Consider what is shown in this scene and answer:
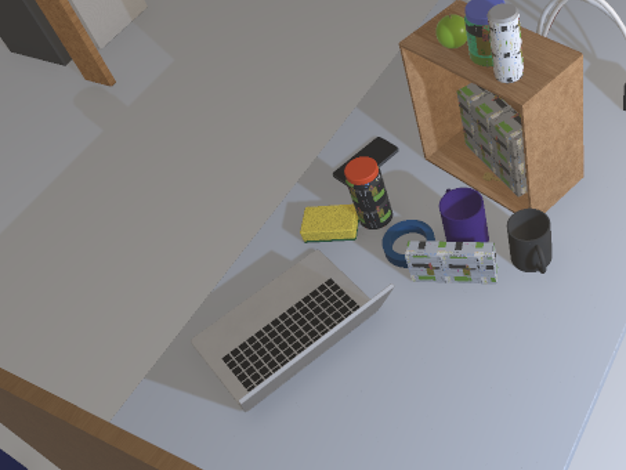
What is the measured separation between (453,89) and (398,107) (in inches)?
8.97

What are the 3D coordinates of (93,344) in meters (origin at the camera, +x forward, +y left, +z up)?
(2.561, 0.676, -0.344)

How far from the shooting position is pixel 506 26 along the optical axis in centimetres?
127.6

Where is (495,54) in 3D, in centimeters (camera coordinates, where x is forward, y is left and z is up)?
(133.1, -31.4, 31.2)

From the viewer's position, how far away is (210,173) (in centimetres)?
294.3

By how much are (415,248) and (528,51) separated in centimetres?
42.1

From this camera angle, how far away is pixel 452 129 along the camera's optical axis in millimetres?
1753

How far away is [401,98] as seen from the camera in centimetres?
191.0

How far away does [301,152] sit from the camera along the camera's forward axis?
288.7 cm

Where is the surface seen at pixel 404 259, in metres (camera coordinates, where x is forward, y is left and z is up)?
(1.555, -0.182, -0.048)

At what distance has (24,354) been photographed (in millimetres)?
2613

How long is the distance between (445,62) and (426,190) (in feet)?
1.082

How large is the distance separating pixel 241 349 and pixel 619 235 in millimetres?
771

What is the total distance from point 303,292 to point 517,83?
0.585 metres

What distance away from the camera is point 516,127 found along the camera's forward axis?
1.510 m

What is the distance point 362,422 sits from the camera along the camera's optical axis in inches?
54.13

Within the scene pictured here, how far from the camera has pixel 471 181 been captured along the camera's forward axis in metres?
1.664

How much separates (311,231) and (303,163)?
1216 mm
